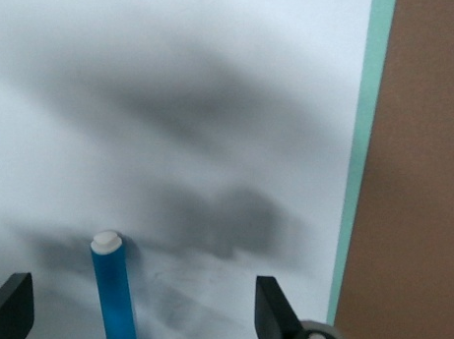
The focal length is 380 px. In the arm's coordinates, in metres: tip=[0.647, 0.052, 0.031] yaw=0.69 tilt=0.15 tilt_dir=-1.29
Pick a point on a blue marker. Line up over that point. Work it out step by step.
Blue marker: at (114, 303)
Spot straight below the gripper: (154, 248)
Gap right in the picture: about -0.018 m
Gap up in the picture: about -0.022 m
Picture right, in the arm's axes = (cos(yaw), sin(yaw)) = (cos(0.69), sin(0.69)) = (0.771, 0.637)
Picture up, in the arm's axes = (-sin(yaw), cos(yaw)) = (-0.637, 0.771)
Move = gap right * picture right + gap up * picture up = -0.018 * (0.771, 0.637) + (-0.022) * (-0.637, 0.771) = (0.000, -0.028) m
Goal = tip + move = (0.647, 0.052) + (0.000, -0.028) = (0.647, 0.024) m
Distance to move = sqrt(0.000^2 + (-0.028)^2) = 0.028 m
Lined up before moving (within 0.02 m)? 0.028 >= 0.02, so no
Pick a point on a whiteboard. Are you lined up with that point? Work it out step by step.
Whiteboard: at (151, 106)
Spot straight below the gripper: (154, 248)
Gap right in the picture: about 0.001 m
Gap up in the picture: about 0.073 m
Picture right, in the arm's axes = (cos(yaw), sin(yaw)) = (cos(0.69), sin(0.69)) = (0.771, 0.637)
Picture up, in the arm's axes = (-sin(yaw), cos(yaw)) = (-0.637, 0.771)
Move = gap right * picture right + gap up * picture up = 0.001 * (0.771, 0.637) + 0.073 * (-0.637, 0.771) = (-0.046, 0.057) m
Goal = tip + move = (0.647, 0.052) + (-0.046, 0.057) = (0.601, 0.109) m
Distance to move = sqrt((-0.046)^2 + 0.057^2) = 0.073 m
Lined up (within 0.02 m)? 0.073 >= 0.02, so no
